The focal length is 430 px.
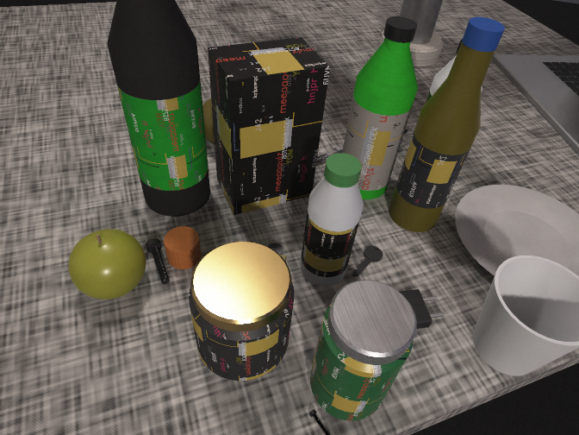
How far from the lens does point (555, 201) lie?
0.540 metres

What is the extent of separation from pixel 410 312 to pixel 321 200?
12.6cm

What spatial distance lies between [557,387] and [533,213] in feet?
2.536

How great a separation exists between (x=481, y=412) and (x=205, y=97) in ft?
3.062

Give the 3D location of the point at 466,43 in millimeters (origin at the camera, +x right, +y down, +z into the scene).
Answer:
(152, -149, 366)

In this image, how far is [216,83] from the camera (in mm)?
423

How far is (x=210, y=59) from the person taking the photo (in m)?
0.421

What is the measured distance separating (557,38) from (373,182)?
0.748 m

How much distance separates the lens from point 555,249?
495 mm

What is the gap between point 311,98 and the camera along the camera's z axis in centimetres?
43.1

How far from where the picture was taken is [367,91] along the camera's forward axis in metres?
0.442

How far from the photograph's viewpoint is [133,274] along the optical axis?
15.55 inches

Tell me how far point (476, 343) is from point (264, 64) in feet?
1.086

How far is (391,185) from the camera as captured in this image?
22.08 inches

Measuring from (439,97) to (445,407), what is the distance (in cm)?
27.9

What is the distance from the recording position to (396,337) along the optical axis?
0.918ft

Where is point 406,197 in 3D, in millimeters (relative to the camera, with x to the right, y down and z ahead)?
(131, -23, 480)

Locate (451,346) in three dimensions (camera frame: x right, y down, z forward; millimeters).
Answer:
(154, 123, 405)
